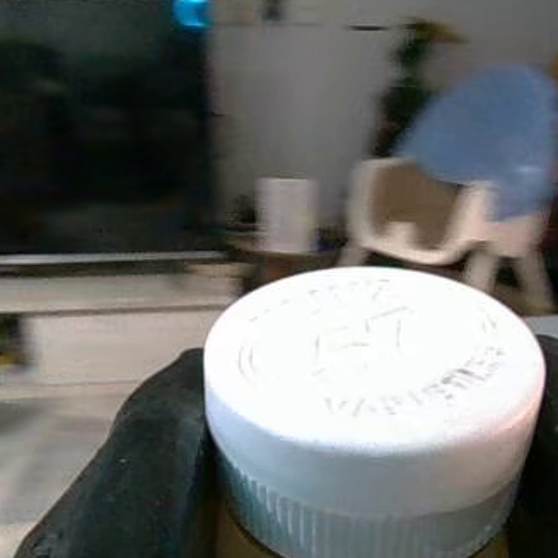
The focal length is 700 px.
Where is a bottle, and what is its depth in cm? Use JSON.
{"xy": [372, 395], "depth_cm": 6.7}
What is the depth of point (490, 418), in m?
0.064
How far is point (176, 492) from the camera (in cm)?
6.3
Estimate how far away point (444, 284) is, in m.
0.088
